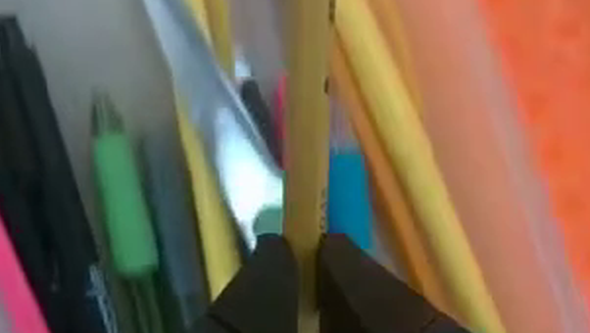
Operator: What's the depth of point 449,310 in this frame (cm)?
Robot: 17.6 cm
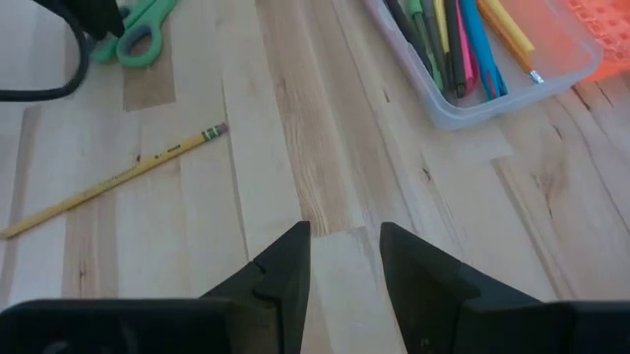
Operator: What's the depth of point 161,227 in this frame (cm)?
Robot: 24.0 cm
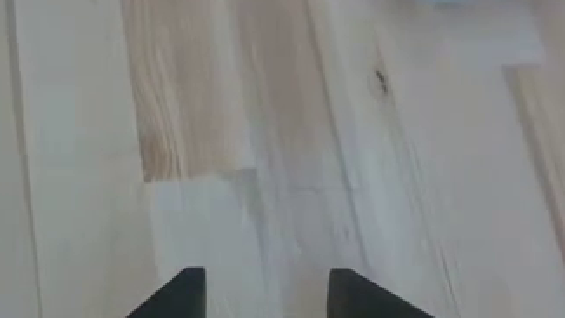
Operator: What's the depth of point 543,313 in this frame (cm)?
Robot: 22.5 cm
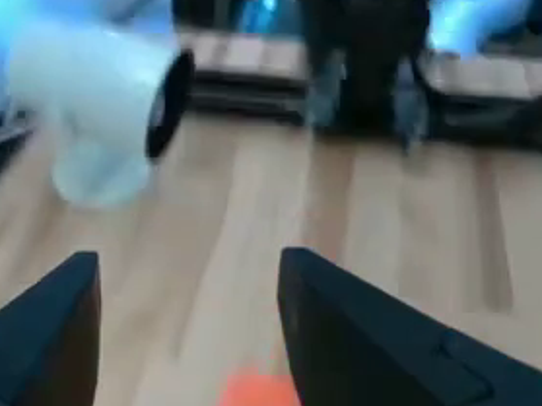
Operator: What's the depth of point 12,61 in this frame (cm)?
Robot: 53.9 cm
